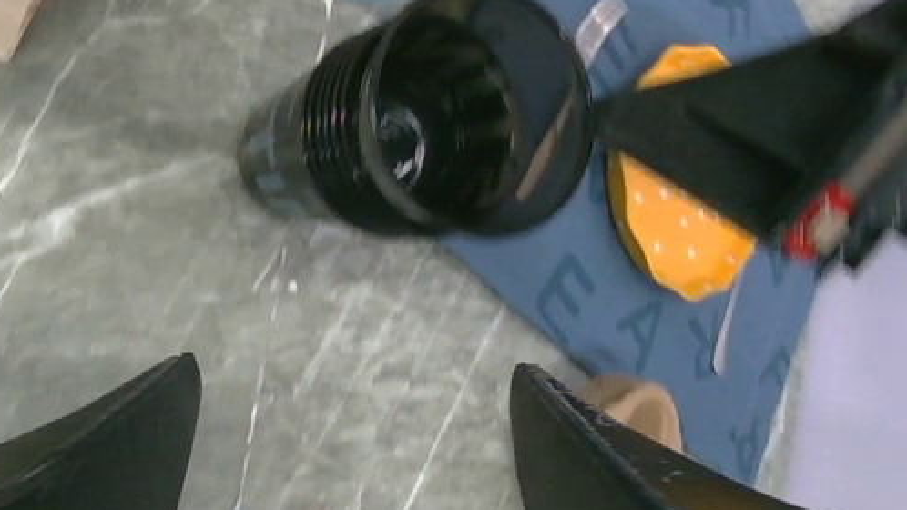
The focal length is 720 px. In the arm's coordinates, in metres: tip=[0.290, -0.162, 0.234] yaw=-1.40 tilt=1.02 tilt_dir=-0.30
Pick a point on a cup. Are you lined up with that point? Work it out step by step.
Cup: pixel (445, 122)
Where the gripper would land if lowered vertically: (81, 321)
Offset right in the image ≈ 0.127 m
Offset up in the image ≈ 0.092 m
Image right, in the arm's axes = (cos(yaw), sin(yaw)) = (cos(-1.40), sin(-1.40)) = (0.170, -0.985)
Image up, in the arm's axes = (-sin(yaw), cos(yaw)) = (0.985, 0.170)
Move = offset right × image right + offset up × image up = 0.127 × (0.170, -0.985) + 0.092 × (0.985, 0.170) = (0.112, -0.109) m
Goal = tip + move = (0.290, -0.162) + (0.112, -0.109) = (0.402, -0.271) m
Distance to move = √(0.112² + (-0.109)²) = 0.156 m
Lined up (within 0.02 m)? 0.156 ≥ 0.02, so no
